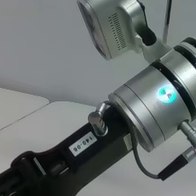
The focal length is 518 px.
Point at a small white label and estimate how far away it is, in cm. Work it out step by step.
Pixel: (77, 146)
Opposite edges: (72, 152), (93, 135)
Size in pixels = √((93 - 72)² + (152 - 135)²) = 27 px
Actual size ≈ 2.3 cm
Distance = focal length · actual size / size in pixels = 518 · 2.3 / 27 = 44.1 cm
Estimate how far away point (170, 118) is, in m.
0.450
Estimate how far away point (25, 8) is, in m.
0.901
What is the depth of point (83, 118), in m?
0.821
